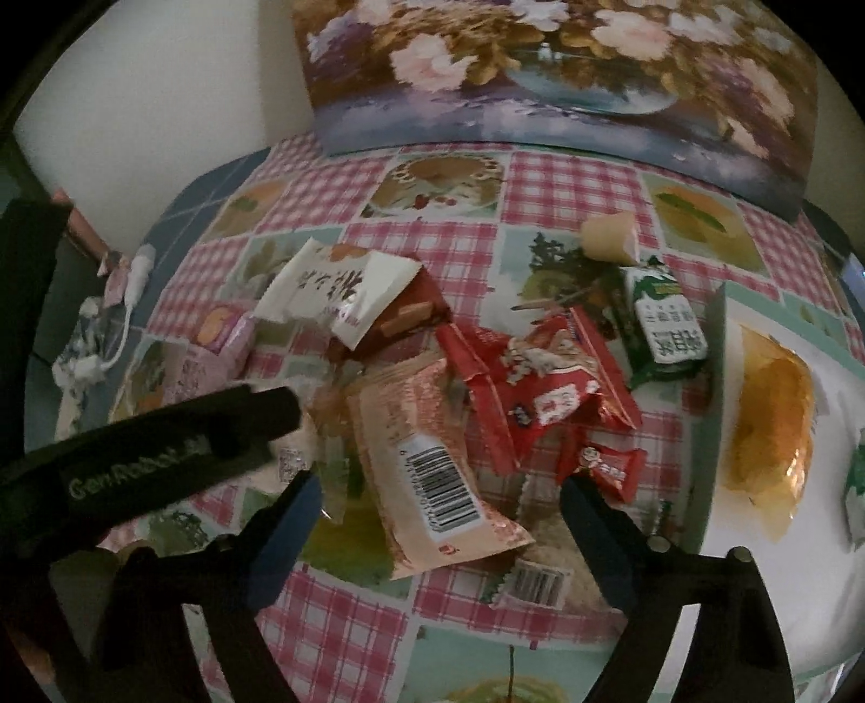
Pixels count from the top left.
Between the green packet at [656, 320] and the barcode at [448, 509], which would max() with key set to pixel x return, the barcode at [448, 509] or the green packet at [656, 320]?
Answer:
The green packet
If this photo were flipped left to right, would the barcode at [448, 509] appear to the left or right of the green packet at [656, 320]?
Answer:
Right
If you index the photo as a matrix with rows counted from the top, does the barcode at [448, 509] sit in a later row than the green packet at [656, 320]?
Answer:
Yes
